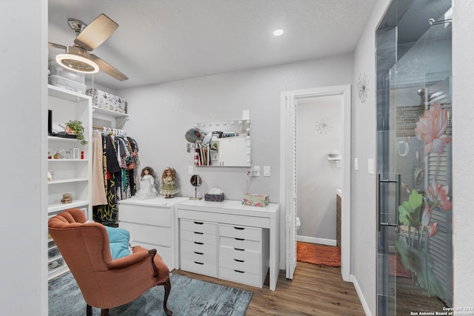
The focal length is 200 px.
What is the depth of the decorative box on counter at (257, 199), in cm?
240.8
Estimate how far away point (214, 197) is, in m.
2.643
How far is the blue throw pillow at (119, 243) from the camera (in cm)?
183.4
